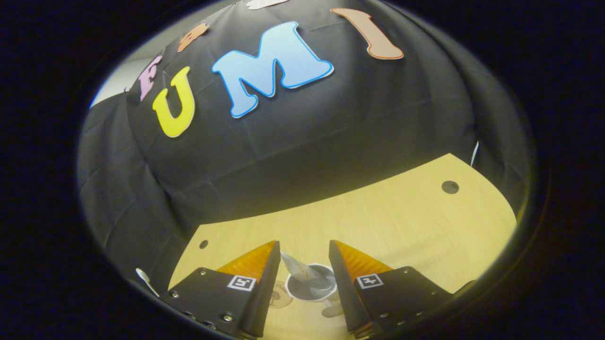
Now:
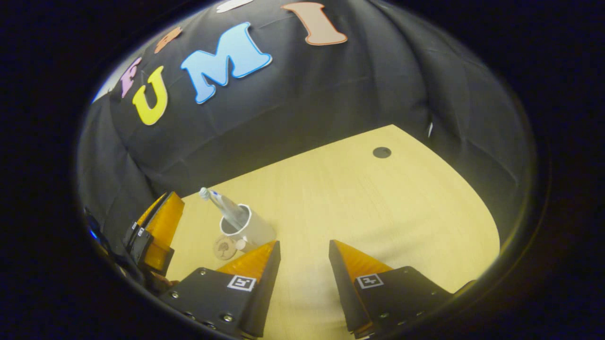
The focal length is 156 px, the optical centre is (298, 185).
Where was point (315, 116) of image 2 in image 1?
[380, 143]
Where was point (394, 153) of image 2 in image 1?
[461, 187]
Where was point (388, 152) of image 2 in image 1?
[456, 187]
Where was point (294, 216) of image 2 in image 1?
hidden
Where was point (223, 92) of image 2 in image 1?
[268, 105]
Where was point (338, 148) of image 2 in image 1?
[404, 181]
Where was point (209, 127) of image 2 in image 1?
[248, 147]
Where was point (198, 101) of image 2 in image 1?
[235, 114]
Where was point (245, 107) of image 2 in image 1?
[298, 127]
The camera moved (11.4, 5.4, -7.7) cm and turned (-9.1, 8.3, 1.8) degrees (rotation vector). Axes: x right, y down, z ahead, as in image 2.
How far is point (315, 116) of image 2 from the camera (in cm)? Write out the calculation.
Same point in image 1: (380, 143)
Lens distortion: too large to triangulate
Depth ≈ 46.8 cm
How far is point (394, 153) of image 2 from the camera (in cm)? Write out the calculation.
Same point in image 1: (461, 187)
Lens distortion: too large to triangulate
Depth ≈ 36.1 cm
